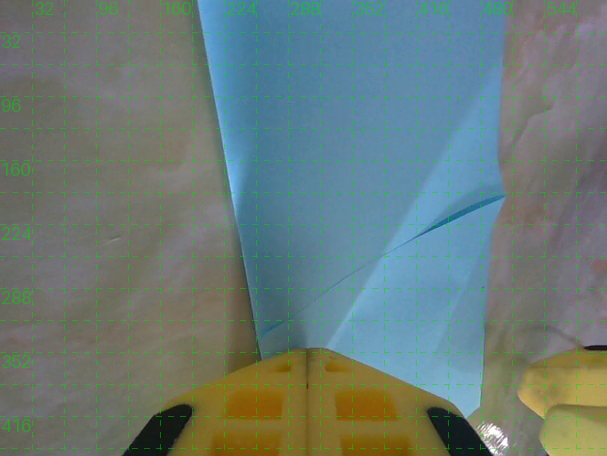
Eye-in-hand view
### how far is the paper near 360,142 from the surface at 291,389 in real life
about 5.7 cm

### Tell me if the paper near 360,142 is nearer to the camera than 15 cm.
yes

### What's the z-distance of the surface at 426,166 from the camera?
about 10.6 cm

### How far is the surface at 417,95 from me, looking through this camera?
about 9.7 cm

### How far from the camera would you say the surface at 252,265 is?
about 7.9 cm

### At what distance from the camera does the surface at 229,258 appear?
about 7.6 cm

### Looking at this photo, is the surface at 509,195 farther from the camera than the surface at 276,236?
yes

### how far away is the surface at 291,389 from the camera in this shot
about 7.0 cm

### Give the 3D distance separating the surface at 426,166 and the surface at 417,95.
about 2.0 cm

